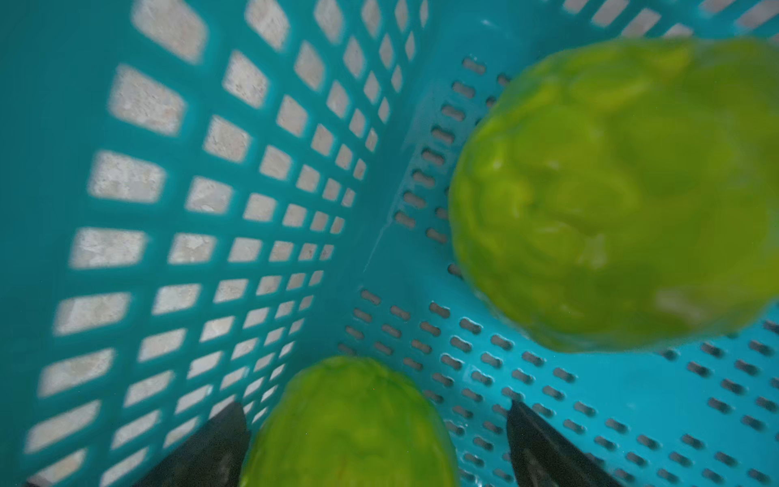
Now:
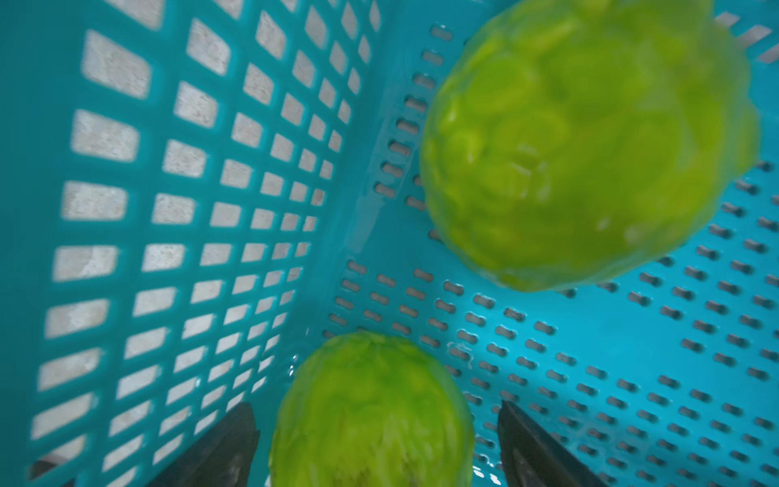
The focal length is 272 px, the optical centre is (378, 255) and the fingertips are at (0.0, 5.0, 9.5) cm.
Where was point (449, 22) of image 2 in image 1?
[483, 56]
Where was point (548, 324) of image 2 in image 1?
[568, 371]
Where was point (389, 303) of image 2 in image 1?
[401, 336]
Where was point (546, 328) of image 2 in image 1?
[565, 375]
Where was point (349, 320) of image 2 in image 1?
[358, 351]
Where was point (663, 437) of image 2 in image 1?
out of view
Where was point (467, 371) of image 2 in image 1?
[478, 413]
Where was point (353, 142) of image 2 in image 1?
[377, 170]
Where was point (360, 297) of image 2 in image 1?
[371, 328]
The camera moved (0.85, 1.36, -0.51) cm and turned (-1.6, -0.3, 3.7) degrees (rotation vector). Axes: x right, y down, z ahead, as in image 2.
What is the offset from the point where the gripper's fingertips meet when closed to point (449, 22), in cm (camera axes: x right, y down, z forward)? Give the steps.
In image 1: (483, 56)
Lens distortion: small, but non-square pixels can throw off triangulation
Estimated depth ~ 10.8 cm
Right of the camera ~ 2.8 cm
Down from the camera ~ -8.7 cm
Offset = (right, down, depth) - fingertips = (2.8, -8.7, 10.8) - (0.0, 5.0, 9.5) = (2.8, -13.7, 1.3) cm
Between the fingers? no
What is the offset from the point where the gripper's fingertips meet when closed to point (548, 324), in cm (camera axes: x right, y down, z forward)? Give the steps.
In image 1: (568, 371)
Lens distortion: small, but non-square pixels can throw off triangulation
Estimated depth ~ 12.4 cm
Right of the camera ~ 7.8 cm
Down from the camera ~ 3.0 cm
Offset = (right, down, depth) - fingertips = (7.8, 3.0, 12.4) - (0.0, 5.0, 9.5) = (7.8, -2.0, 2.9) cm
Between the fingers? no
